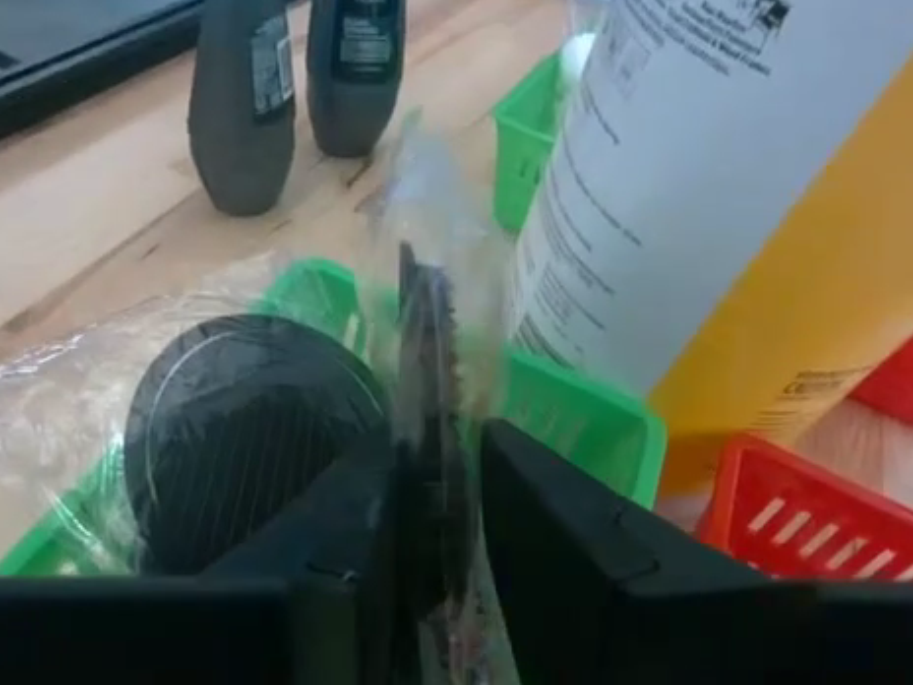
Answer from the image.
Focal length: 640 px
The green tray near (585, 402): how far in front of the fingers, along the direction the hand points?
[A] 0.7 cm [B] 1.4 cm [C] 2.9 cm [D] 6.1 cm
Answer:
[D]
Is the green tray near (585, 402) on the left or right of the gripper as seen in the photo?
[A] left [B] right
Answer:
[B]
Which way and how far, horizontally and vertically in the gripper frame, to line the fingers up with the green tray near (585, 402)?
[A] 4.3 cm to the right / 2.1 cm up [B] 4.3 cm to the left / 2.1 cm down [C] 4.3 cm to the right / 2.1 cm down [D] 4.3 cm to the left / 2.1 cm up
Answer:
[C]
